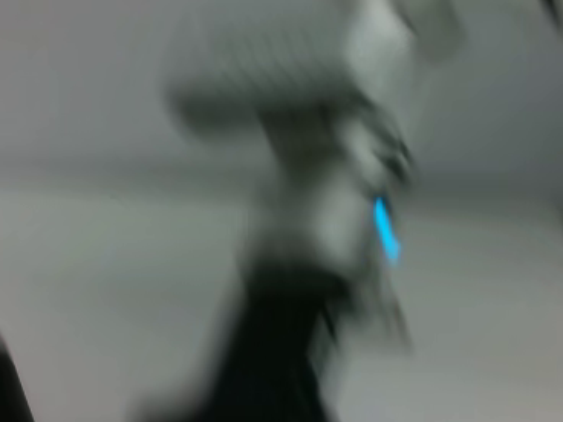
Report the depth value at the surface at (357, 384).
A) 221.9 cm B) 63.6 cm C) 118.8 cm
B

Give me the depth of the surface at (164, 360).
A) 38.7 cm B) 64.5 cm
B

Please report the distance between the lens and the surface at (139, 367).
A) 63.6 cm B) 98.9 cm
A

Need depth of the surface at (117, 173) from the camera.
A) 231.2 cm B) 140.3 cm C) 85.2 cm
C

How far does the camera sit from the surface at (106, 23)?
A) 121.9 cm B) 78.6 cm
B

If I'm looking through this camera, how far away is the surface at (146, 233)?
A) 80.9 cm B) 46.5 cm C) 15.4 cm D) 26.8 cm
A

